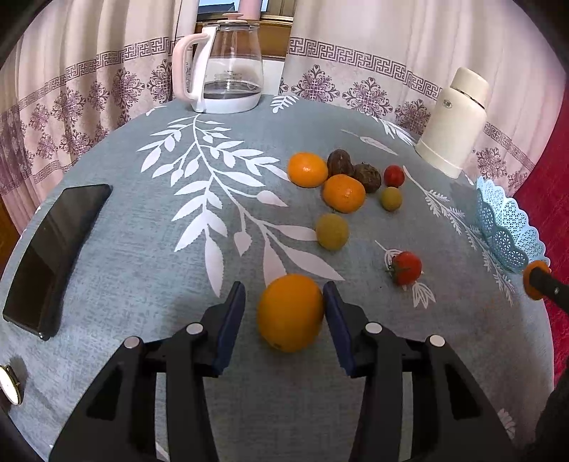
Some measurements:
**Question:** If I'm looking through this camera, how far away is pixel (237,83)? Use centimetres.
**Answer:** 33.3 cm.

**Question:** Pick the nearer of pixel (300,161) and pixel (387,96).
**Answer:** Pixel (300,161).

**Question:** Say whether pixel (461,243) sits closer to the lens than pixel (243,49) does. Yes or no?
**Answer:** Yes.

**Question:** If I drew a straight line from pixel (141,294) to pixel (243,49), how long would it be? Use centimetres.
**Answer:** 41.5 cm.

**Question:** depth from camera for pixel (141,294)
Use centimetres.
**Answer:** 11.7 cm.

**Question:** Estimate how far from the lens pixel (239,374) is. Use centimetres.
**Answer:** 9.8 cm.

